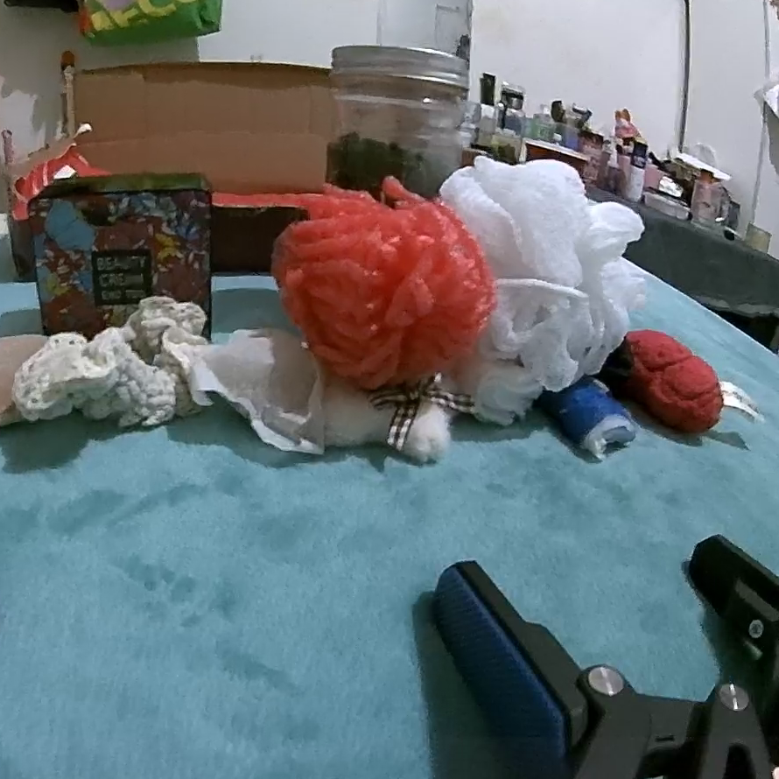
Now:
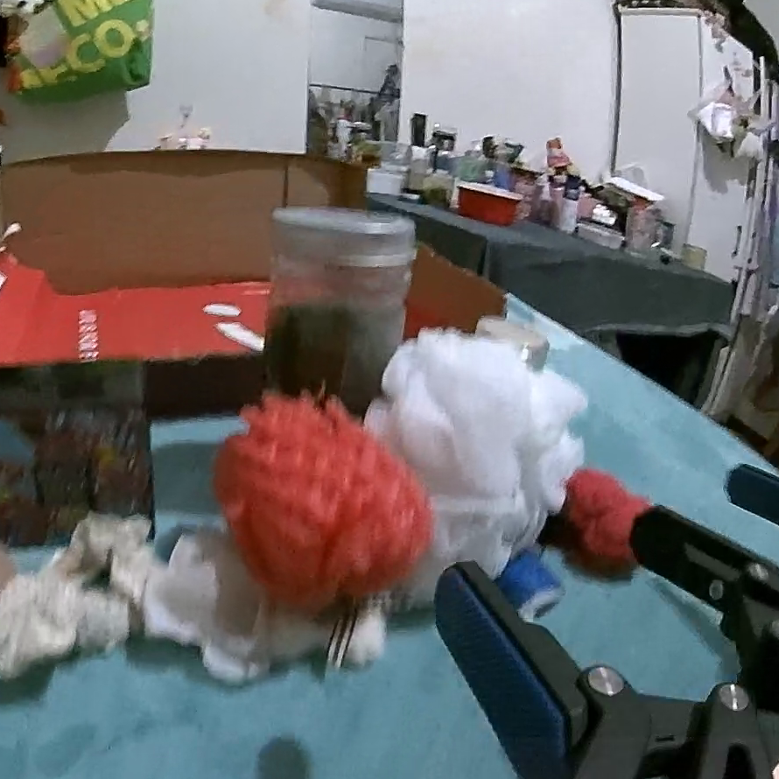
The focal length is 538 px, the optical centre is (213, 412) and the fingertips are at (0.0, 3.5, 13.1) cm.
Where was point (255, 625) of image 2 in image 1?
[309, 401]
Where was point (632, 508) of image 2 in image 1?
[699, 366]
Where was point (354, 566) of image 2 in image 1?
[417, 304]
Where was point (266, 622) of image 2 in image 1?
[321, 400]
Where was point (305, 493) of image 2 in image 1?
[365, 238]
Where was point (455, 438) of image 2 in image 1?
[514, 224]
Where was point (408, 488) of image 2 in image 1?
[469, 241]
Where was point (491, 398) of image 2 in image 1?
[548, 192]
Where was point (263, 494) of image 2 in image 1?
[322, 255]
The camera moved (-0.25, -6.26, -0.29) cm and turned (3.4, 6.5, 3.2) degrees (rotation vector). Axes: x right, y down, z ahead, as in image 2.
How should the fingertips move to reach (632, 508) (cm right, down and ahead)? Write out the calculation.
In image 1: (699, 366)
Lens distortion: too large to triangulate
Depth: about 18.2 cm
Right of the camera: about 18.6 cm
Down from the camera: about 4.3 cm
From the fingertips = (right, down, depth) - fingertips = (18.6, 4.3, 18.2) - (0.0, 3.5, 13.1) = (18.6, 0.8, 5.1) cm
Would closing now pinch that exact spot? no
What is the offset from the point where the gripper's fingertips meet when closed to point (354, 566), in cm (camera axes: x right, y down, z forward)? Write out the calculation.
In image 1: (417, 304)
Lens distortion: small
Corrected for the turn = (417, 304) rotated by (-3.4, -6.5, -3.2) degrees = (343, 331)
Parallax in y = 331 - 566 = -235 px
Pixels from centre = 331 - 412 = -81 px
Depth = (focal length * move down - pixels from centre * move ahead) / parallax = (538 * (-6.26) - (-81) * (-0.29)) / (-235) = (-3367.88 - 23.49) / (-235) = -3391.37 / (-235) = 14.4 cm
Right of the camera: about 4.0 cm
Down from the camera: about 4.4 cm
From the fingertips = (right, down, depth) - fingertips = (4.0, 4.4, 14.4) - (0.0, 3.5, 13.1) = (4.0, 0.9, 1.3) cm
Would closing now pinch that exact spot? maybe
